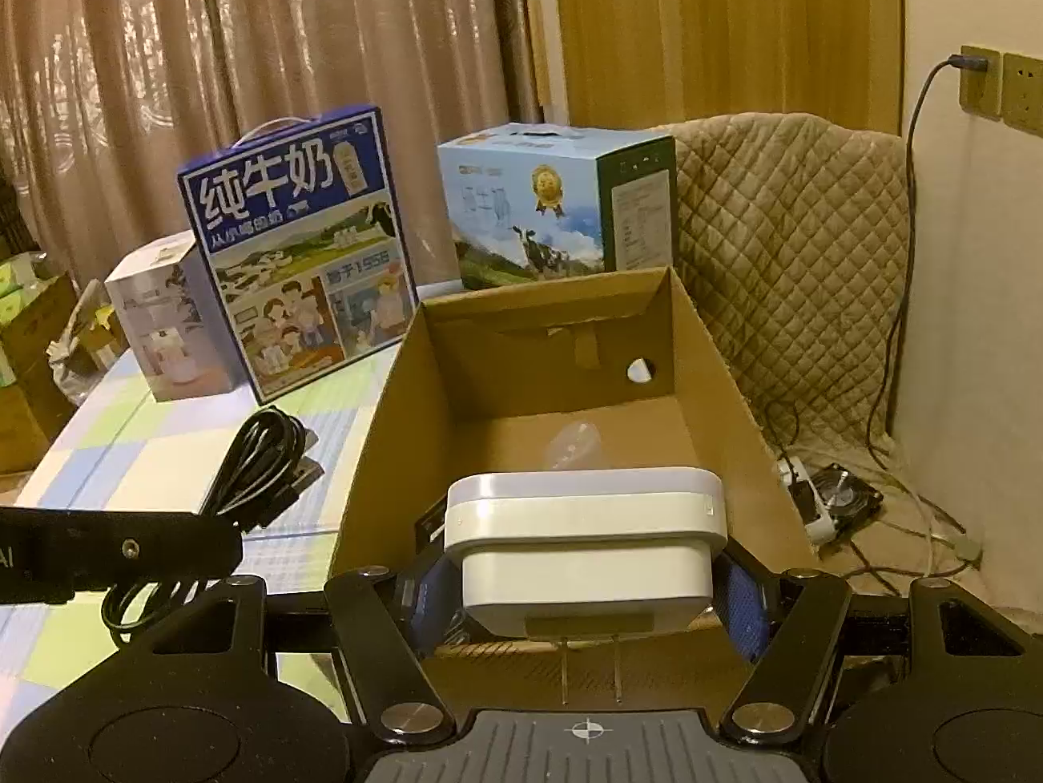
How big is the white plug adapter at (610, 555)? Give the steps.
True size ≈ 5.4 cm
Edge pixels: (453, 561), (719, 552)
Size in pixels = √((719 − 453)² + (561 − 552)²) = 266 px
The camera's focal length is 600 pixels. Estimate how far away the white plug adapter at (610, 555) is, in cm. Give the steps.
Distance = focal length × true size ÷ size in pixels = 600 × 5.4 ÷ 266 = 12.2 cm
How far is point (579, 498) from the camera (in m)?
0.116
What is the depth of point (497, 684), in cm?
22.1
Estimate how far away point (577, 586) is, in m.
0.111
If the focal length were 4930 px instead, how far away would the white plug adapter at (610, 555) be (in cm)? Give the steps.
Distance = focal length × true size ÷ size in pixels = 4930 × 5.4 ÷ 266 = 100.1 cm
